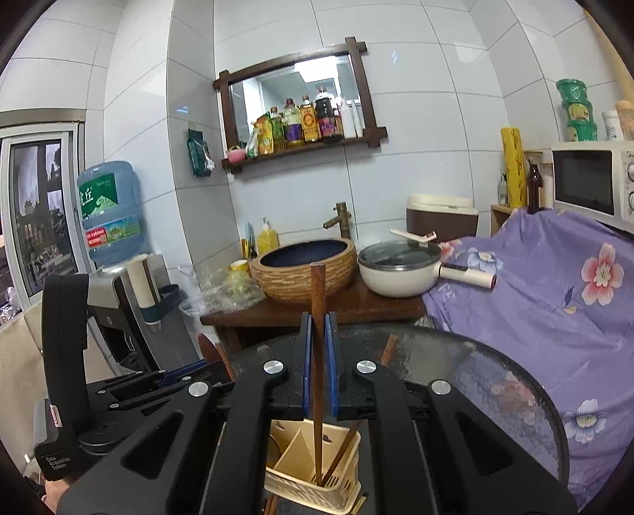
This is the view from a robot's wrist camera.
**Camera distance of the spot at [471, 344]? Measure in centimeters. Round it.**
45

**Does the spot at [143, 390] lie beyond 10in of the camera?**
No.

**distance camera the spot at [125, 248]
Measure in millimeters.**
704

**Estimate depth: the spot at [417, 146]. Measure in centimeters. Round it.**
95

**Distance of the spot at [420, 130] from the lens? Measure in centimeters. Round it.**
92

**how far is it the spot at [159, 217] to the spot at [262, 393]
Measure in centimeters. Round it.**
97

